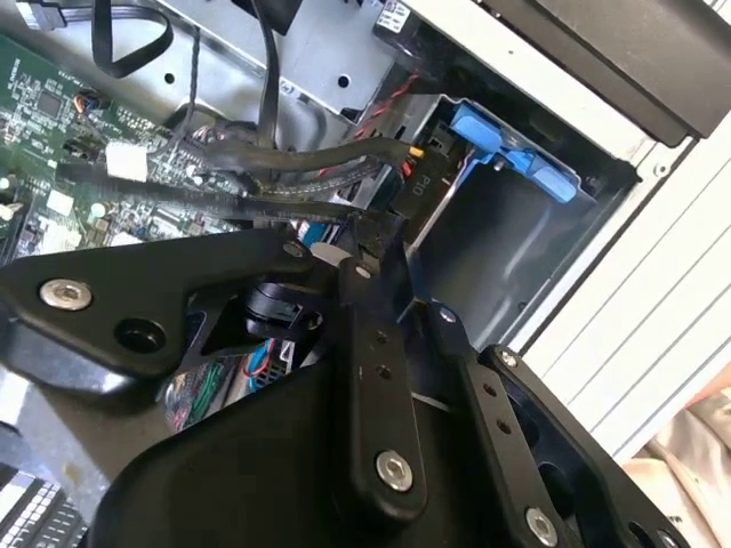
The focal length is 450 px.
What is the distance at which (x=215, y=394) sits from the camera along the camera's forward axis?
0.956 ft

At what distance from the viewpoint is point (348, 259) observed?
4.98 inches

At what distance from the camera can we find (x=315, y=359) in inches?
4.00

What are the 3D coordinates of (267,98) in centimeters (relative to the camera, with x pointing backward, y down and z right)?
(-18.7, -7.3, -4.0)

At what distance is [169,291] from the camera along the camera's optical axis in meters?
0.078

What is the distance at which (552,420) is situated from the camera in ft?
0.323

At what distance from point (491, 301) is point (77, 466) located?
0.162 meters

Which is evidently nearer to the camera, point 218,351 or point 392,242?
point 218,351

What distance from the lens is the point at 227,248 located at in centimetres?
9.9

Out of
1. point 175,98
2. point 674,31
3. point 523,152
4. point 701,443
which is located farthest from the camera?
point 701,443

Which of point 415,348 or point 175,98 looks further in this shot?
point 175,98

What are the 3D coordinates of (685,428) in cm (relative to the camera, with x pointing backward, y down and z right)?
(-67.1, 23.3, 48.2)

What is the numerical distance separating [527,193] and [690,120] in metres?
0.081

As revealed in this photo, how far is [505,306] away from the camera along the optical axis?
0.184m

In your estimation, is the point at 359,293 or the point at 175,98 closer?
the point at 359,293

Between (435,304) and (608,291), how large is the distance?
28.1cm

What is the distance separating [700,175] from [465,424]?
1.101 feet

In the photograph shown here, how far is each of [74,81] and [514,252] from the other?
0.841ft

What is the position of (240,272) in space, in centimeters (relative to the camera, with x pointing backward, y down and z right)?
(-9.6, 0.0, -2.6)

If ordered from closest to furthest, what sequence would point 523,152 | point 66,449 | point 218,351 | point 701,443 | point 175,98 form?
point 66,449 < point 218,351 < point 523,152 < point 175,98 < point 701,443

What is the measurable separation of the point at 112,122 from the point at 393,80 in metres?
0.174

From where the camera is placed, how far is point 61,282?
0.068m

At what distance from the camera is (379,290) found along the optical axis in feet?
0.382
